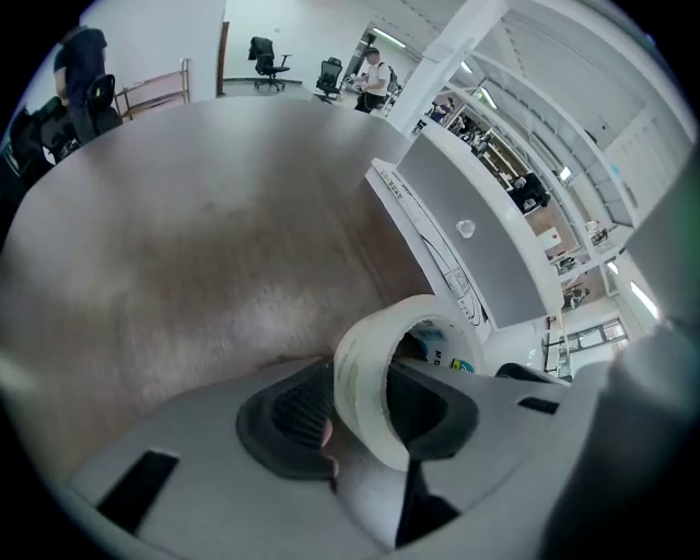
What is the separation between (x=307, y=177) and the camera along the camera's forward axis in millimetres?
178

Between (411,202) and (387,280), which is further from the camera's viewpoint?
(411,202)

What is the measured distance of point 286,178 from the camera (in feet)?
0.54

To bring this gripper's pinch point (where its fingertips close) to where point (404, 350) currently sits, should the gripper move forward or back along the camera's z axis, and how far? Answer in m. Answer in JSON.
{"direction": "forward", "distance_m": 0.031}

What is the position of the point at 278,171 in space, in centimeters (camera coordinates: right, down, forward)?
(-8.8, -12.5, 16.6)

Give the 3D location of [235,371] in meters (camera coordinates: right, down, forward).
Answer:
(-0.077, 0.063, 0.086)

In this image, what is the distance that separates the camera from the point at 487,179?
14.7 cm

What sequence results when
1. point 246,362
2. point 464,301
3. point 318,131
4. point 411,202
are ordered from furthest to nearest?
point 318,131 > point 411,202 > point 464,301 > point 246,362

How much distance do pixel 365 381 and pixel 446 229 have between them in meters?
0.18

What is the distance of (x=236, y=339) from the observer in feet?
0.31

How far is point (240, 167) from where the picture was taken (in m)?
0.15

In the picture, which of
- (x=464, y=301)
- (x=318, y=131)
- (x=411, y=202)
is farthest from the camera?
(x=318, y=131)

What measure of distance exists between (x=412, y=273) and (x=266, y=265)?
148mm

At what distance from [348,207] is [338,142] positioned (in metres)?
0.17

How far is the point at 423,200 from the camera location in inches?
7.25

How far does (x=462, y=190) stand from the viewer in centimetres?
14.2

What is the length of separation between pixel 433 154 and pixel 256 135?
0.818ft

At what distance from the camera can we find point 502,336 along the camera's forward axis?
20.6 centimetres

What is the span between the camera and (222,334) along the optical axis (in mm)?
92

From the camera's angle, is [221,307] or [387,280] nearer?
[221,307]

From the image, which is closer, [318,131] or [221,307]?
[221,307]

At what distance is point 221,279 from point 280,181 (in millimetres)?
125

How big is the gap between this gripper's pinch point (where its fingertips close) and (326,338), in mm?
30

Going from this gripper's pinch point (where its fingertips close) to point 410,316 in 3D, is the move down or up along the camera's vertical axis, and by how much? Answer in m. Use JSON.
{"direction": "up", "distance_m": 0.029}

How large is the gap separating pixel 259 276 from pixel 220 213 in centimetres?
7.6

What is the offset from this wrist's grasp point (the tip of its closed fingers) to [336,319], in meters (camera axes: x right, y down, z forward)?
(-0.021, -0.019, 0.017)

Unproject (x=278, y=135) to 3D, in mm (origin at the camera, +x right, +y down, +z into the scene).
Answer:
(-116, -220, 196)
